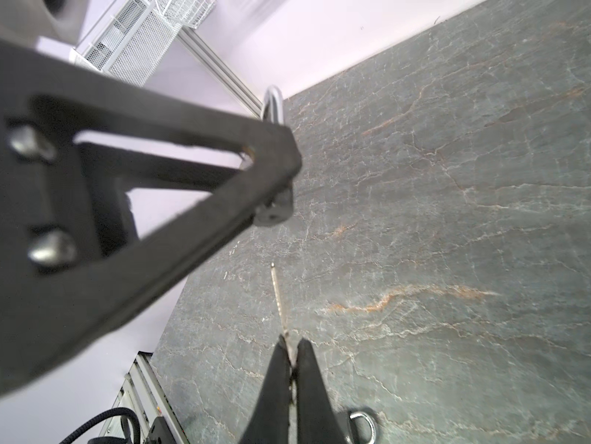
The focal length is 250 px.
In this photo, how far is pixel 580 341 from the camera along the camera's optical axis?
17.8 centimetres

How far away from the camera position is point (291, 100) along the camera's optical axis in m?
0.665

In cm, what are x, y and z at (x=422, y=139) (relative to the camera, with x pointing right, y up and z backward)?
(17.0, 10.4, -33.4)

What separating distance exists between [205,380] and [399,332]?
0.335m

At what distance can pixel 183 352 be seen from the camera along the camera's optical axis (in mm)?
497

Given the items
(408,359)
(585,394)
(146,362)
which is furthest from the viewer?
(146,362)

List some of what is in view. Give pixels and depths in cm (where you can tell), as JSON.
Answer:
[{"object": "thin silver key", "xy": [279, 298]}, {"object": "held padlock", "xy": [277, 209], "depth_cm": 8.5}]

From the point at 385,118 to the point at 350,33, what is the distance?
24.1 cm

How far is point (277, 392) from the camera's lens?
7.1cm

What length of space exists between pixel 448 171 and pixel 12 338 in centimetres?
34.4

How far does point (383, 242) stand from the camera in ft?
1.013

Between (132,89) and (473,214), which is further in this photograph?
(473,214)

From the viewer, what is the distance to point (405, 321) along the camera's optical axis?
0.256 metres

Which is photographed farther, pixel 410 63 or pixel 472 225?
pixel 410 63

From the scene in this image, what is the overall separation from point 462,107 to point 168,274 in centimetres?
38.2

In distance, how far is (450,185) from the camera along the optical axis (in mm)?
283

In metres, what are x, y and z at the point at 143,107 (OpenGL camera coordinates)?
(-0.039, 0.028, -0.062)

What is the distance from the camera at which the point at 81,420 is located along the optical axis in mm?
558
